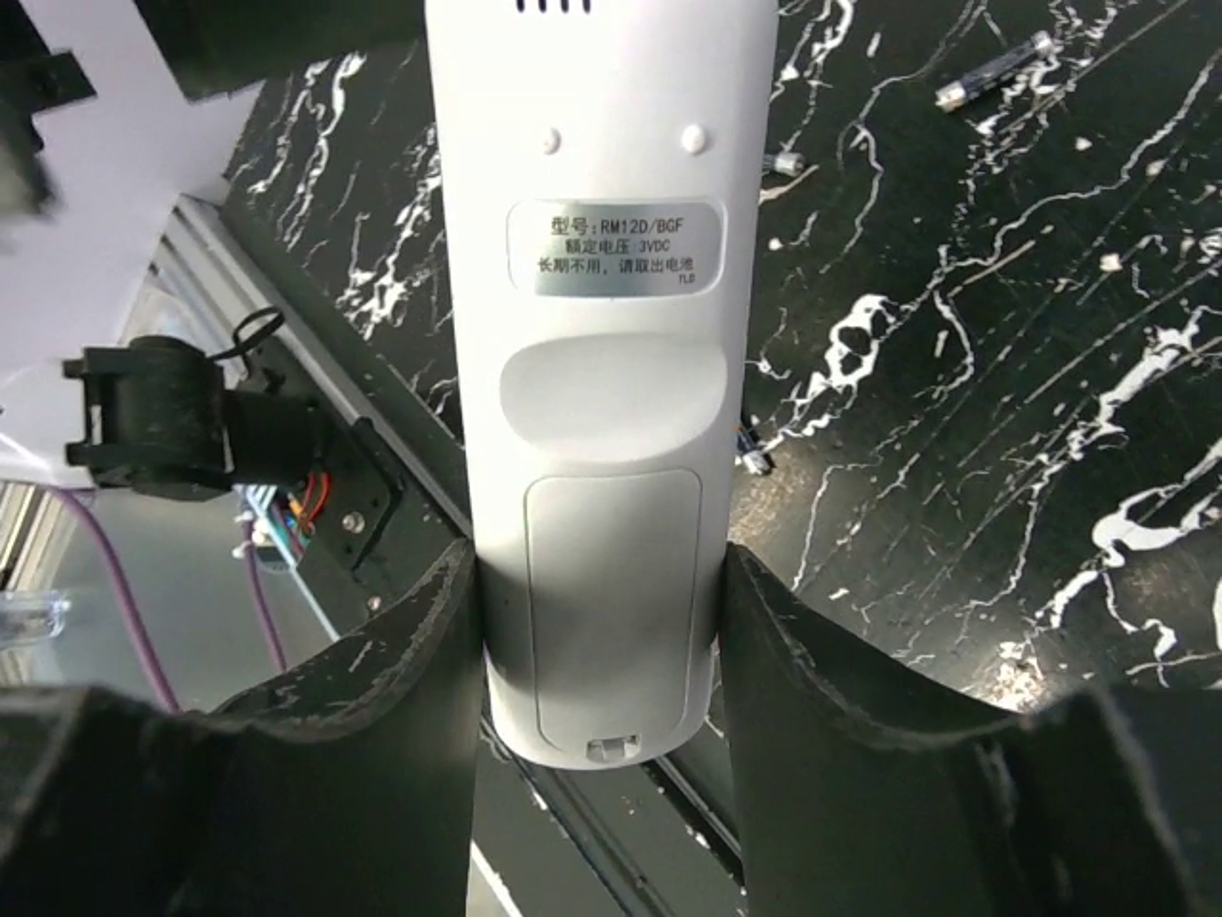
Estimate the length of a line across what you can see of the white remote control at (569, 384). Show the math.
Real size ≈ 4.2 cm
Opposite edges: (461, 384), (741, 384)
Size in pixels = 741 - 461 = 280 px
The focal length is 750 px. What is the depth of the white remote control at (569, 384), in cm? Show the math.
Distance = focal length * real size / size in pixels = 750 * 4.2 / 280 = 11.2 cm
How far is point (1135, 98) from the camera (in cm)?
27.7
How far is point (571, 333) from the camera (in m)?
0.101
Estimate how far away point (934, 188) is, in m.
0.314
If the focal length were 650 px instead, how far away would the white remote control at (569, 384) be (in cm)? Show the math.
Distance = focal length * real size / size in pixels = 650 * 4.2 / 280 = 9.8 cm
